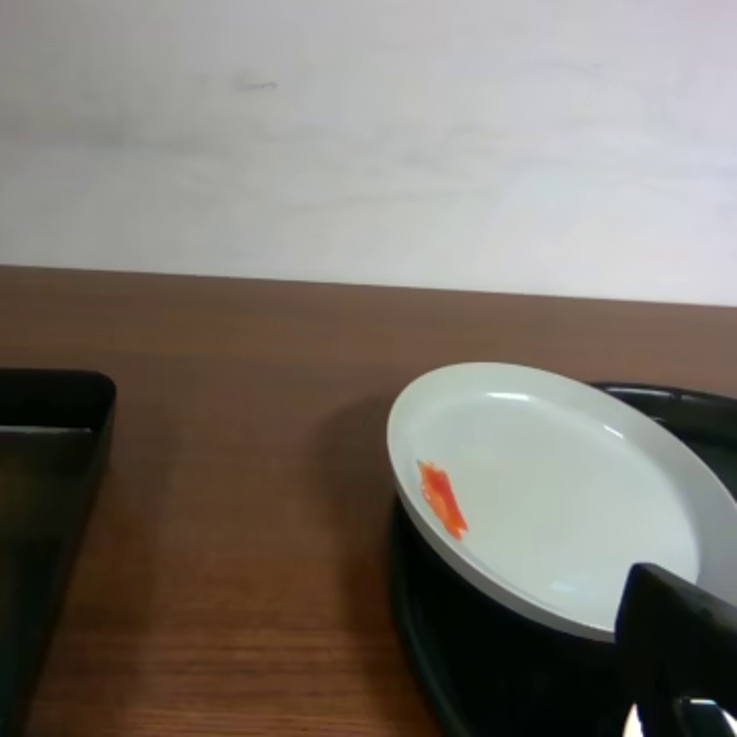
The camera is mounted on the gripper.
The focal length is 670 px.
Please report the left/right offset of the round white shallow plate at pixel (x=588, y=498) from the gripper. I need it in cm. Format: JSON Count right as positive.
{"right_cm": 15.7}

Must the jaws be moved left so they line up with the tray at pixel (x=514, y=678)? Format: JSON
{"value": false}

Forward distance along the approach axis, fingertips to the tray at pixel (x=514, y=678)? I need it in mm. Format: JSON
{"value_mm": 120}

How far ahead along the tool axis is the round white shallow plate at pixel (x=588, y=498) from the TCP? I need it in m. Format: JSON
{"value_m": 0.222}

